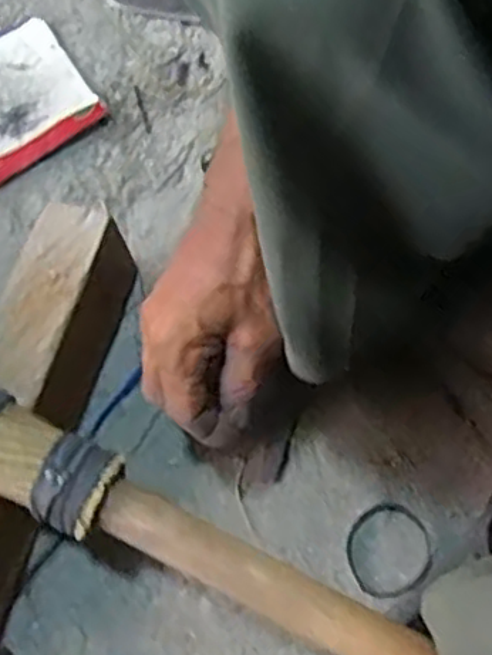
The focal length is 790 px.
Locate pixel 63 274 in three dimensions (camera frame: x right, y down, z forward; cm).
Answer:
(-12.6, -3.7, 55.8)

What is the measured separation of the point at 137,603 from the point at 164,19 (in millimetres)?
511

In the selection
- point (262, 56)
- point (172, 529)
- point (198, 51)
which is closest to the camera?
point (262, 56)

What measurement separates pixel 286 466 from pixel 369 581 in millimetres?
96

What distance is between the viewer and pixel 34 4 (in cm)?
75.5

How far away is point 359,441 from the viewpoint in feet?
1.871

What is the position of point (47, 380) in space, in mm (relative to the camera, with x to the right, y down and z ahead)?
(-130, 34, 537)

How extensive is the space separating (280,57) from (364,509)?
410 mm

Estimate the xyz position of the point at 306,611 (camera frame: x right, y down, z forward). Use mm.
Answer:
(34, 158, 448)

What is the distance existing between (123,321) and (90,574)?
188 millimetres

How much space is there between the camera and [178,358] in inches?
16.68

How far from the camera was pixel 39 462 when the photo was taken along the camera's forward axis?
46.2cm

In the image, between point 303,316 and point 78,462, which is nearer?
point 303,316

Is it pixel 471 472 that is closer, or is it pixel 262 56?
pixel 262 56

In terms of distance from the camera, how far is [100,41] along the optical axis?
734 millimetres

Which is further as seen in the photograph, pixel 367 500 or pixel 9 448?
pixel 367 500

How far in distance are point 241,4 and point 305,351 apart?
219mm

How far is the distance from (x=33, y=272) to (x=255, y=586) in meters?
0.263

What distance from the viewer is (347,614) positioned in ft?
1.475

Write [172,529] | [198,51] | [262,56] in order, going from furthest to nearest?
[198,51], [172,529], [262,56]

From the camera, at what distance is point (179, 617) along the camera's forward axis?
1.808 feet

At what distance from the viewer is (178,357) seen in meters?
0.423

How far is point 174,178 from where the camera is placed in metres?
0.676
